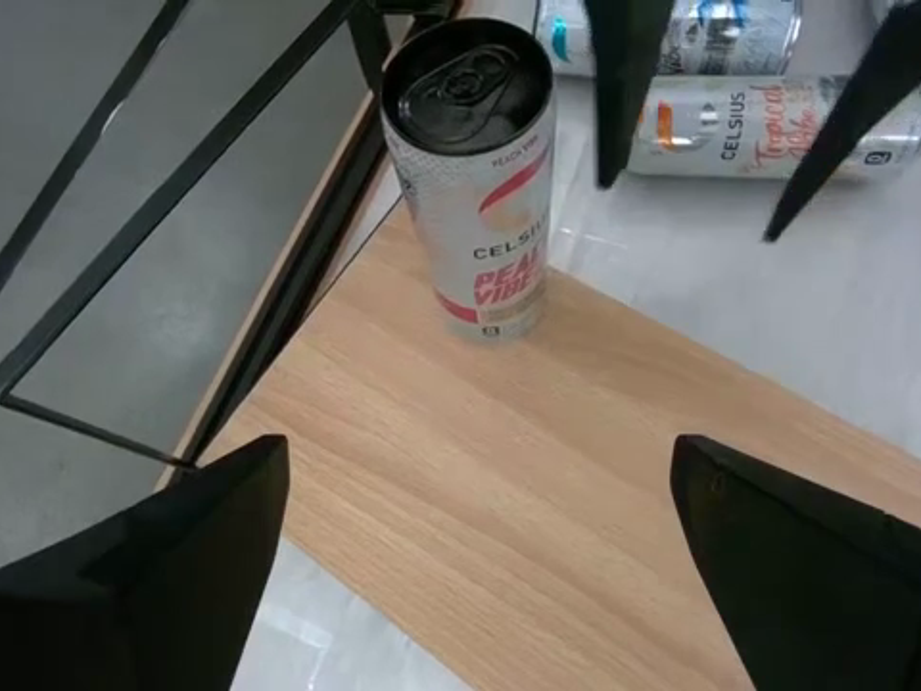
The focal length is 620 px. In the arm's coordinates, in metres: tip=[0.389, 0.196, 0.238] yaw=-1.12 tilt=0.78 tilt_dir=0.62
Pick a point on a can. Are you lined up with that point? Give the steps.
Can: pixel (474, 175)
Where the gripper would land if lowered vertically: (513, 562)
Error right in the image ≈ 0.000 m
Error up in the image ≈ 0.100 m
Image right, in the arm's axes = (cos(yaw), sin(yaw)) = (cos(-1.12), sin(-1.12)) = (0.436, -0.900)
Image up, in the arm's axes = (-sin(yaw), cos(yaw)) = (0.900, 0.436)
Move = error right * image right + error up * image up = 0.000 * (0.436, -0.900) + 0.100 * (0.900, 0.436) = (0.090, 0.044) m
Goal = tip + move = (0.389, 0.196) + (0.090, 0.044) = (0.479, 0.240) m
Distance to move = sqrt(0.090^2 + 0.044^2) = 0.100 m
Lined up (within 0.02 m)? 0.100 >= 0.02, so no
